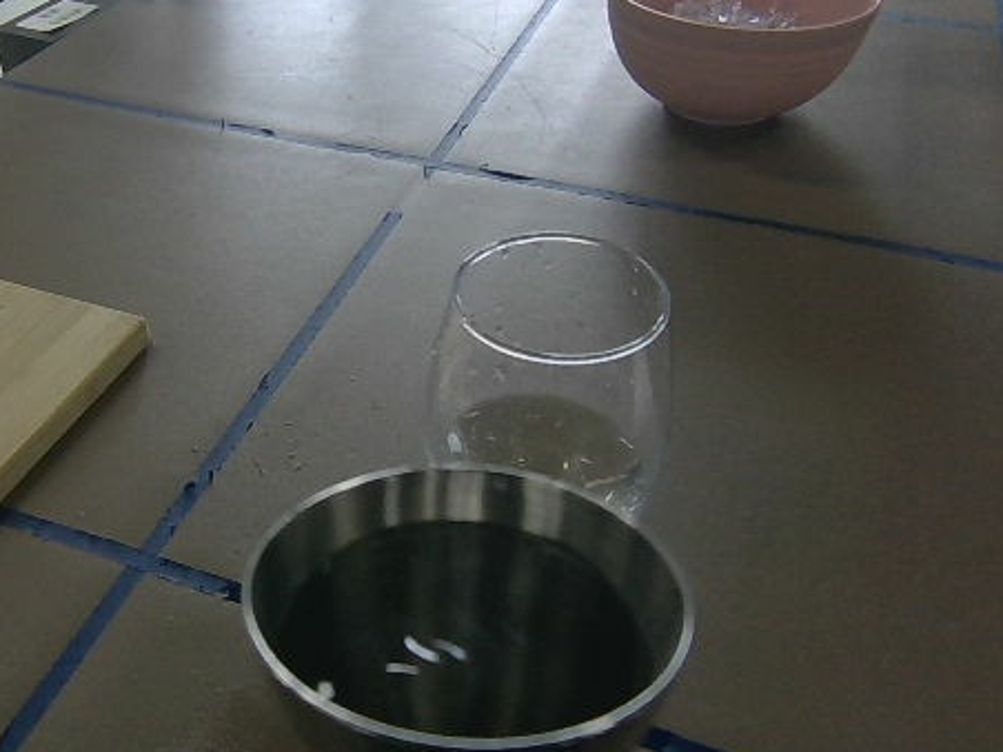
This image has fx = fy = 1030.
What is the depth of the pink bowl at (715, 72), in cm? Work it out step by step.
Physical size ≈ 17.2 cm
Opposite edges: (611, 31), (866, 31)
Apparent size = 866 - 611 = 255 px
Distance = focal length × physical size / apparent size = 1030 × 17.2 / 255 = 69.5 cm
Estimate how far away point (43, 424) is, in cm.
52.8
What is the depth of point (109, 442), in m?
0.537
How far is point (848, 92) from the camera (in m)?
0.824
